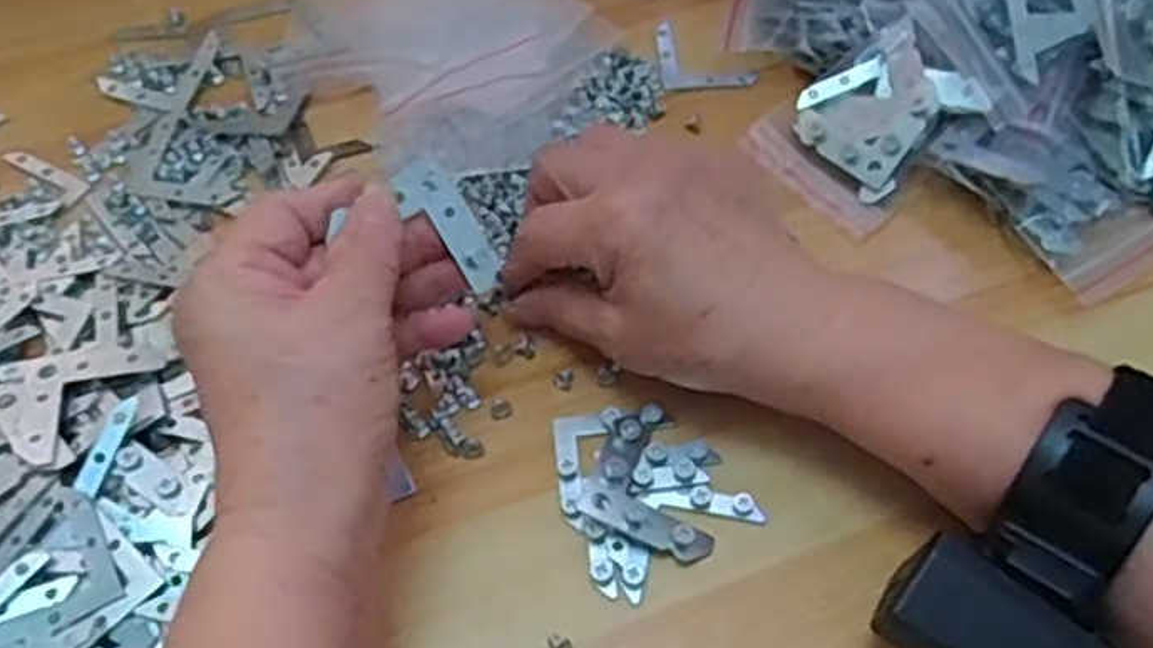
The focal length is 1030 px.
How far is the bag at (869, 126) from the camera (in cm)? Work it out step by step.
Edge pixels: (908, 21), (764, 167)
Actual span ≈ 8.4 cm
Apparent span = √((908 − 764)² + (167 − 21)²) = 205 px
Depth = focal length × actual span / apparent span = 1030 × 8.4 / 205 = 42.2 cm
